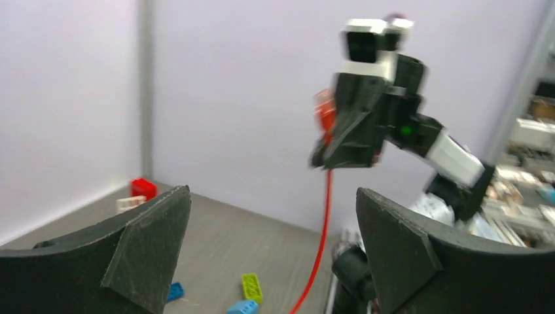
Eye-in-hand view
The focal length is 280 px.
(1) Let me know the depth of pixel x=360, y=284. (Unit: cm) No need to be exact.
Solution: approx. 50 centimeters
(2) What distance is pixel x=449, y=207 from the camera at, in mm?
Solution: approx. 536 millimeters
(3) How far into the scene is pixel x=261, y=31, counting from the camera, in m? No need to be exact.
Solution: approx. 0.77 meters
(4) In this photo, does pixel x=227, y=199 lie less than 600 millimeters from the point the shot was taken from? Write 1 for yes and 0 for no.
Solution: 0
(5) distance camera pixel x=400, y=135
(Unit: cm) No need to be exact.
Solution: approx. 41 centimeters
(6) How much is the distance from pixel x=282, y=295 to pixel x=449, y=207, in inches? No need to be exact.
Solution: approx. 15 inches
